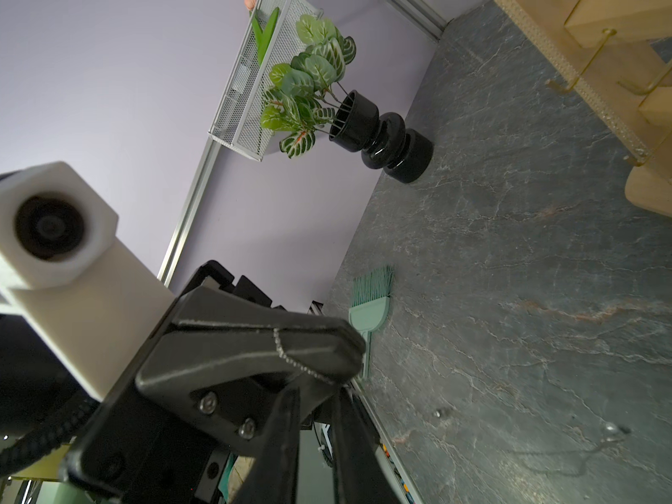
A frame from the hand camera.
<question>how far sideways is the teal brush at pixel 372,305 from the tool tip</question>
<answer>Right 109 millimeters</answer>
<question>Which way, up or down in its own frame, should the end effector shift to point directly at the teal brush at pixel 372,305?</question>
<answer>Down</answer>
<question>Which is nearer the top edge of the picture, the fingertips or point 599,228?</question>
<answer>Point 599,228</answer>
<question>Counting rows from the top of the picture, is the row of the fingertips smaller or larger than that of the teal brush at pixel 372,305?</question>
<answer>Larger</answer>
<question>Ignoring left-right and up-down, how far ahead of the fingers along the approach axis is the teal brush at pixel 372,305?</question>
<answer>364 millimeters</answer>
